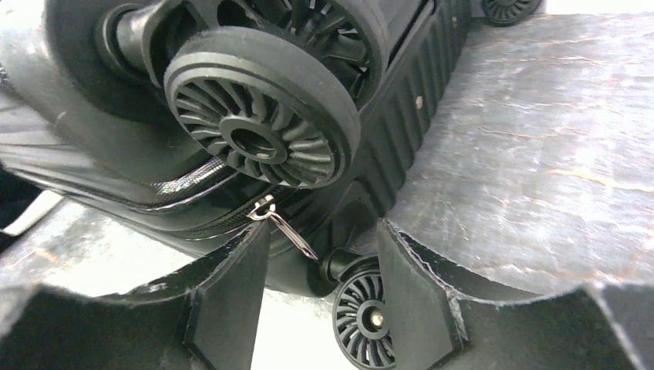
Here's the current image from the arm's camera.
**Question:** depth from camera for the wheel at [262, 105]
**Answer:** Close to 90 millimeters.

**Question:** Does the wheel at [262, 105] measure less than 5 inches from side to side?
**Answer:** yep

